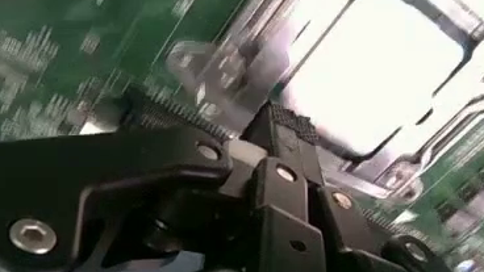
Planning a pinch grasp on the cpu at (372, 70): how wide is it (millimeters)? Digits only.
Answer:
47
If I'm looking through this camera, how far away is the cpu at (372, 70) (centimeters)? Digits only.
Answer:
15
